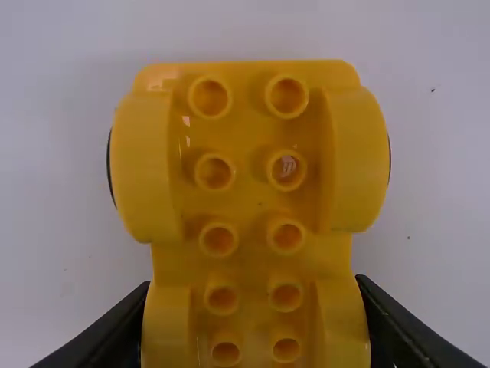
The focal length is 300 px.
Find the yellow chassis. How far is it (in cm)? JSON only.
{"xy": [249, 192], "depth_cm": 7.3}
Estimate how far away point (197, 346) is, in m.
0.080
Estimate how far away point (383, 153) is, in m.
0.063
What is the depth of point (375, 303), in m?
0.074
